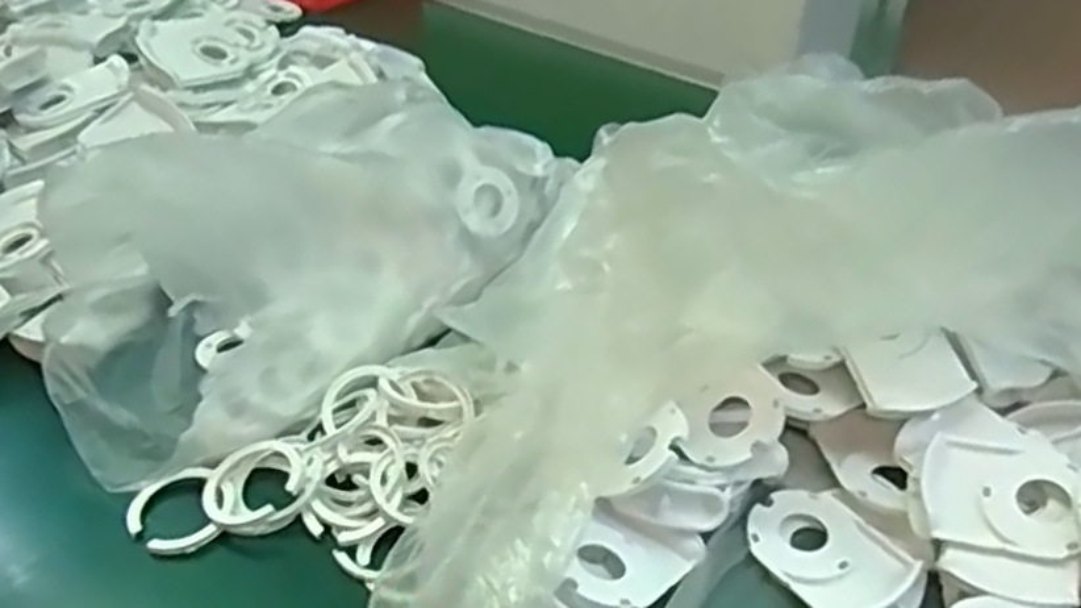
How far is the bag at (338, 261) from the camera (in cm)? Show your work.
Endpoints: (43, 355), (574, 163)
Physical size ≈ 35.6 cm
Size in the image = √((574 − 43)² + (355 − 163)²) = 565 px
Focal length ≈ 970 px
Distance from the camera = focal length × physical size ÷ size in the image = 970 × 35.6 ÷ 565 = 61.1 cm
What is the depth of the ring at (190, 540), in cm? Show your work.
Endpoints: (127, 529), (222, 530)
Physical size ≈ 4.7 cm
Size in the image = √((222 − 127)² + (530 − 529)²) = 95 px
Distance from the camera = focal length × physical size ÷ size in the image = 970 × 4.7 ÷ 95 = 48.0 cm
